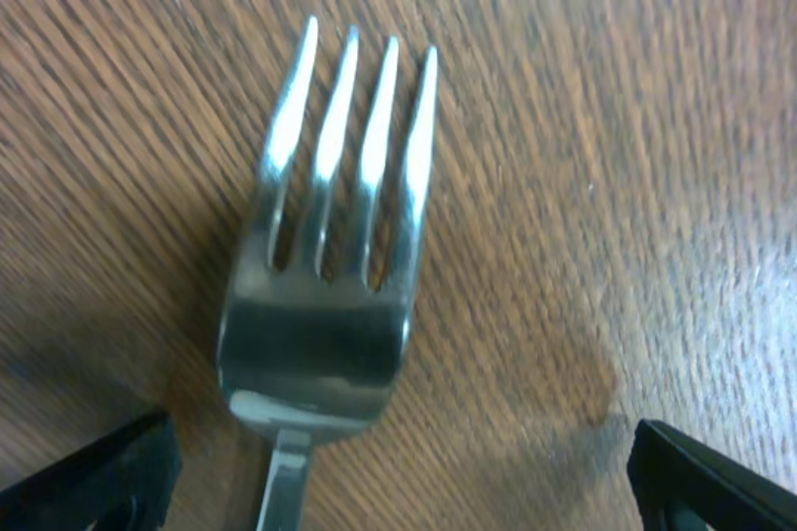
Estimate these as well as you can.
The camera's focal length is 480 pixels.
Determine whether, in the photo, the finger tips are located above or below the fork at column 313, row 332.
below
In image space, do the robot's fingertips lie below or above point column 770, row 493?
above
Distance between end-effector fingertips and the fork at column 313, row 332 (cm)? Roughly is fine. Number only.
3
